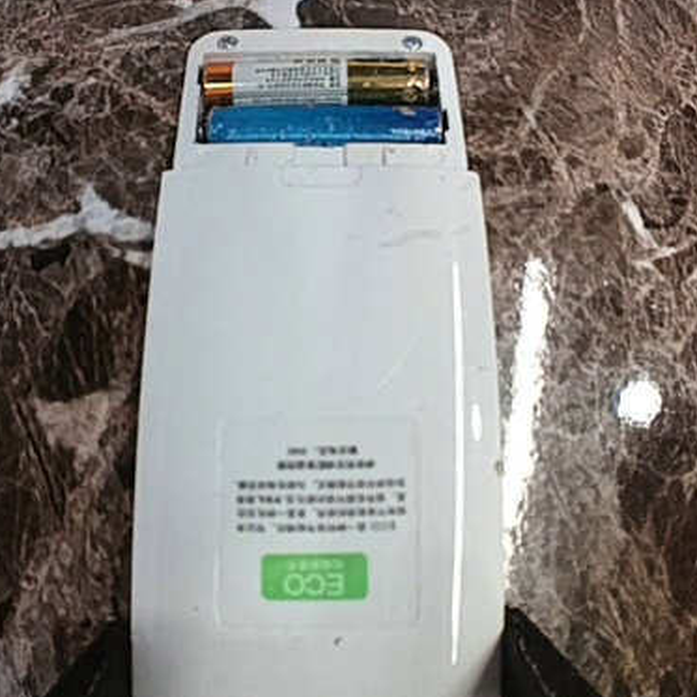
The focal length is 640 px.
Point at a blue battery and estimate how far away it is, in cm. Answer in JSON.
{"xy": [324, 124], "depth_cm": 11.1}
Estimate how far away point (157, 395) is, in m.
0.093
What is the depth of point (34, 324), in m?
0.114
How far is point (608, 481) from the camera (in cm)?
10.5
